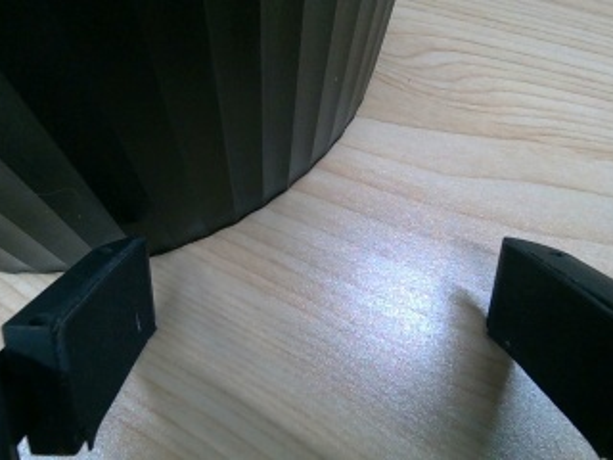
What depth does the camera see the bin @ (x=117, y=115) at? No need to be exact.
6 cm
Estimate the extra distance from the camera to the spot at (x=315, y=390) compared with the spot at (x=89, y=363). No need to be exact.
3 cm
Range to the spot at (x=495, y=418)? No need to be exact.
9 cm
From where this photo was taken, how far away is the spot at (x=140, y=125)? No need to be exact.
7 cm
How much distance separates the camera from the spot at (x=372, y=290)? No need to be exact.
11 cm
